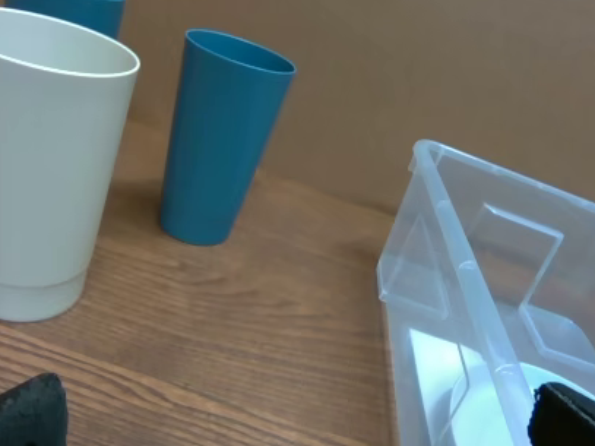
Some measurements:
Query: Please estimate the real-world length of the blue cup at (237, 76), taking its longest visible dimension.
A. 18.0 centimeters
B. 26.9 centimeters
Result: A. 18.0 centimeters
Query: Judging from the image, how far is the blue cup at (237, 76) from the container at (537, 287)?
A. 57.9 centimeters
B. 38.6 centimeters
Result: B. 38.6 centimeters
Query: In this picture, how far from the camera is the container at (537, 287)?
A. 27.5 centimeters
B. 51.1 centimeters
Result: B. 51.1 centimeters
